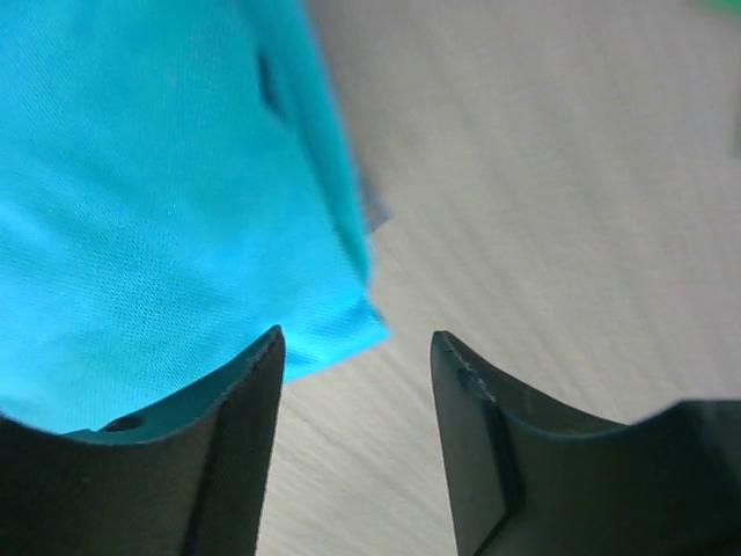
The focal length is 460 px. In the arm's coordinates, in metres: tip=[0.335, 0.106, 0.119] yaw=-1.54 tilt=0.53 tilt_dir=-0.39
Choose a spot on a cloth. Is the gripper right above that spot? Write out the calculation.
Cloth: at (181, 219)
Where the gripper would land: (334, 277)
Offset right in the picture ≈ -0.058 m
Offset up in the picture ≈ 0.030 m
Picture right, in the arm's axes = (cos(yaw), sin(yaw)) = (cos(-1.54), sin(-1.54)) = (0.031, -1.000)
Picture up, in the arm's axes = (-sin(yaw), cos(yaw)) = (1.000, 0.031)
Move = offset right × picture right + offset up × picture up = -0.058 × (0.031, -1.000) + 0.030 × (1.000, 0.031) = (0.028, 0.059) m
Goal = tip + move = (0.335, 0.106) + (0.028, 0.059) = (0.363, 0.165) m
Distance to move = √(0.028² + 0.059²) = 0.065 m
Lined up (within 0.02 m)? 0.065 ≥ 0.02, so no
